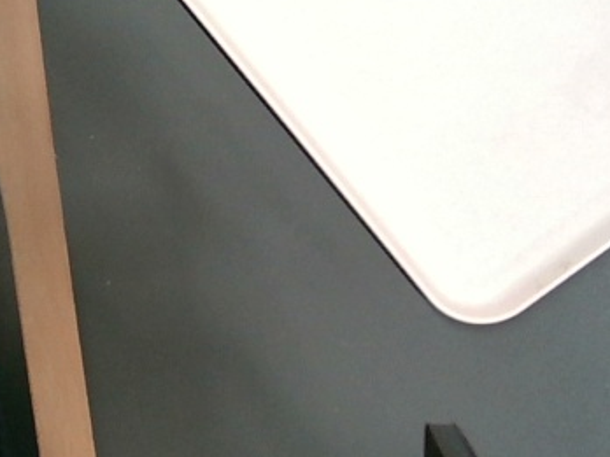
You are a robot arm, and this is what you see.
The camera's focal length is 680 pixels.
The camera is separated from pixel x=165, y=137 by 15.3 inches.
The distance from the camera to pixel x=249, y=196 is 15.3 inches.
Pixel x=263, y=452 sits 16.3 inches from the camera.
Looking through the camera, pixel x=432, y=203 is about 15.0 inches away.
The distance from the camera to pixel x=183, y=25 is 14.9 inches.
